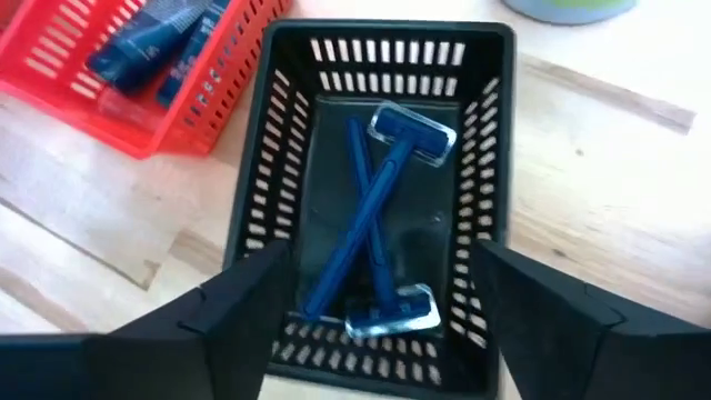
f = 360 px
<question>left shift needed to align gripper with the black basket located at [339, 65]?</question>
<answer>Yes</answer>
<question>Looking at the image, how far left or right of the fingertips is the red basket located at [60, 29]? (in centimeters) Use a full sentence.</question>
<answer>Laterally, the red basket located at [60, 29] lies away from the gripper tips by 17.7 cm to the left.</answer>
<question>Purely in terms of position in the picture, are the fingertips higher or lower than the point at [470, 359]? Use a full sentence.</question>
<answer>In the picture, the fingertips appear higher than the point at [470, 359].</answer>
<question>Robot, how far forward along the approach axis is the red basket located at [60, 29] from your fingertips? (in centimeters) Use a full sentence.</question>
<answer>In the gripper's forward direction, the gap from the tips to the red basket located at [60, 29] measures 12.8 cm.</answer>
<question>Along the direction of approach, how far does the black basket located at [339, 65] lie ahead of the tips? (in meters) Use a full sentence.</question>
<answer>The along-axis distance from the fingertips to the black basket located at [339, 65] works out to 0.105 m.</answer>
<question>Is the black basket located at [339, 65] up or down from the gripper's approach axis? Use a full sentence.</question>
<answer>To aim directly at the black basket located at [339, 65], the end effector must shift, in its own frame, up.</answer>
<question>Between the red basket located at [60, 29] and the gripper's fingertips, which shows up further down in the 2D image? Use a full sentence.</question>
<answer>In the 2D image, the gripper's fingertips appear further down.</answer>
